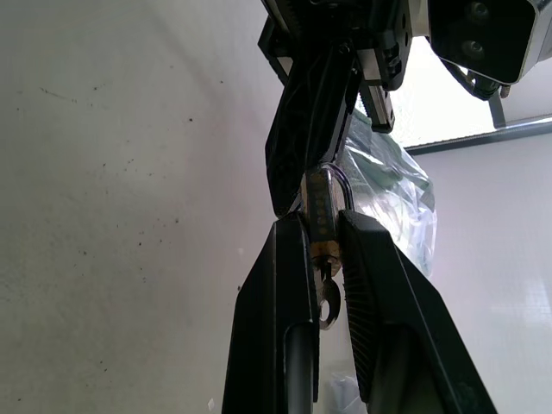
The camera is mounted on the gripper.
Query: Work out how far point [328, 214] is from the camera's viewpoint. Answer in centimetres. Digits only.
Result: 9.1
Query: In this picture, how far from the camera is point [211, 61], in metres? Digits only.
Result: 0.248
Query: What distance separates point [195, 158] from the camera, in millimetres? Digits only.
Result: 213
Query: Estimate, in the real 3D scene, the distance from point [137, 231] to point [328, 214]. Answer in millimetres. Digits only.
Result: 106
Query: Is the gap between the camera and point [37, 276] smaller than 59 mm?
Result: no
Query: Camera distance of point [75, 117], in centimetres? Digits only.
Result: 14.0
